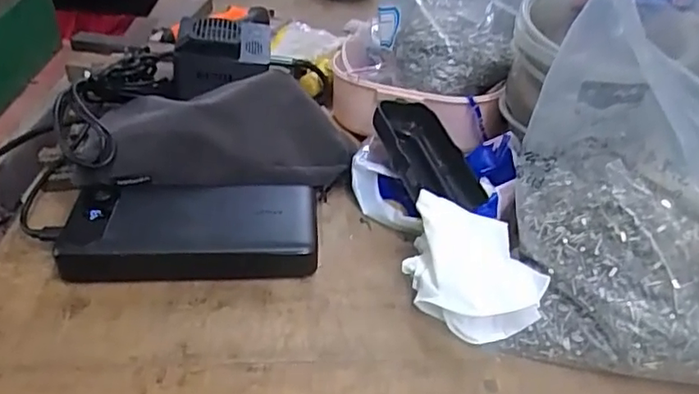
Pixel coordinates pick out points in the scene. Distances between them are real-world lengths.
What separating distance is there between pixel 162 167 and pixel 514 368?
0.260m

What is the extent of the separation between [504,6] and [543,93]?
0.181 metres

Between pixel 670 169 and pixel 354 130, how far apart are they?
252 millimetres

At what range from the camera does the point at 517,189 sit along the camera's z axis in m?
0.367

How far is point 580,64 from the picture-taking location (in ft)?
1.050

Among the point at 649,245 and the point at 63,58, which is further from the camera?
the point at 63,58

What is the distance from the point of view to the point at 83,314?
340 millimetres

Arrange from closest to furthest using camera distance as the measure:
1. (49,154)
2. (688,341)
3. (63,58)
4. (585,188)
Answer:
(688,341) < (585,188) < (49,154) < (63,58)

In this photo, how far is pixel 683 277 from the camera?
0.306 metres

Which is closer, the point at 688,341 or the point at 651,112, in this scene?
the point at 688,341

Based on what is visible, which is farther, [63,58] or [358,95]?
[63,58]

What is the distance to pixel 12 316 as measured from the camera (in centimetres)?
33.7

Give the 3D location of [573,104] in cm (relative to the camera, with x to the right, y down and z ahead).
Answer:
(12.9, -5.3, 34.0)

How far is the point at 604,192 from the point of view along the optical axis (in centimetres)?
33.1

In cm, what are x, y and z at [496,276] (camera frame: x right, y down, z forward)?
(8.3, 4.5, 33.4)

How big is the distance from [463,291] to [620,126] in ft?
0.450

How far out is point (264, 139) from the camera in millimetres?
430

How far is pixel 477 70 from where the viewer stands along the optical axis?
0.467m

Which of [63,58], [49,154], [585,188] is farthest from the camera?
[63,58]

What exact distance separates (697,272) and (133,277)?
31.8 centimetres

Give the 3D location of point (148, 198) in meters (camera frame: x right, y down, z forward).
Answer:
(-0.135, 0.001, 0.399)

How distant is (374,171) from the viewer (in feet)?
1.394

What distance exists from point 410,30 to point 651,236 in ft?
0.835
